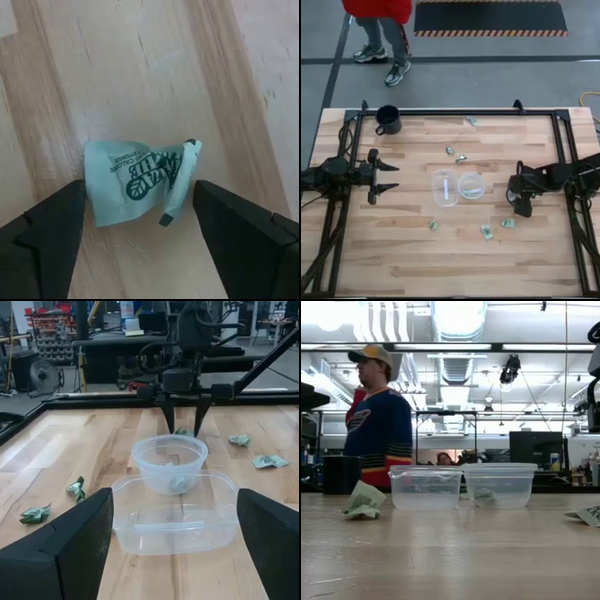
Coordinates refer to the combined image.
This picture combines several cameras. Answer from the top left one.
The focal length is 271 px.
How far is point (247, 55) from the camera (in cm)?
11.1
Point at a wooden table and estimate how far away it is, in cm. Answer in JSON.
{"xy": [289, 99], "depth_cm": 11.1}
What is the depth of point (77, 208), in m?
0.09
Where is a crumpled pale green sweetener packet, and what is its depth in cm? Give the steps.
Pixel: (141, 187)
Edges: (142, 143), (143, 213)
Apparent size = sqrt((143 - 142)^2 + (213 - 143)^2) = 70 px
Actual size: about 2.9 cm
Depth = focal length * actual size / apparent size = 271 * 2.9 / 70 = 11.2 cm
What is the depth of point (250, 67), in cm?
11.1
